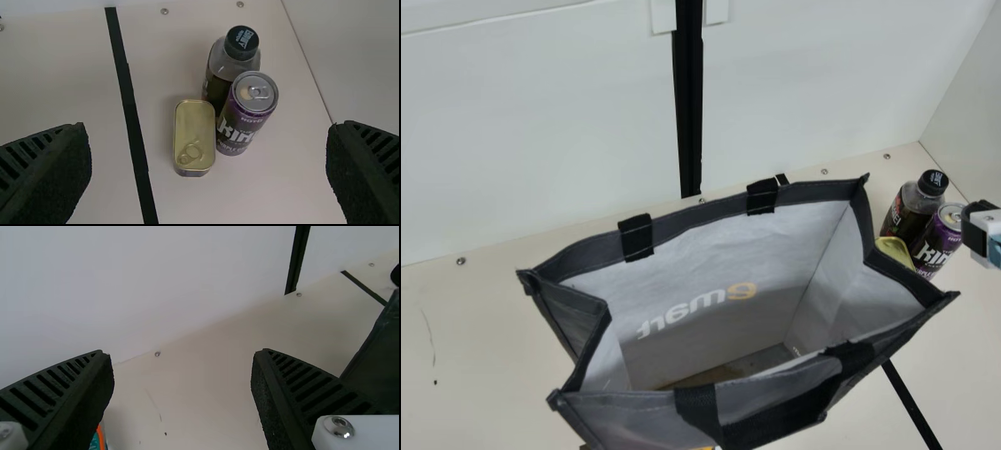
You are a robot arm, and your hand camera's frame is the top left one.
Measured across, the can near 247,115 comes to 5.1 cm.
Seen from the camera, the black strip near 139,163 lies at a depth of 48.8 cm.
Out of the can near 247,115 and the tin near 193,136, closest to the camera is the can.
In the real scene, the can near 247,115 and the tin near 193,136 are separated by 10.8 cm, point to point.
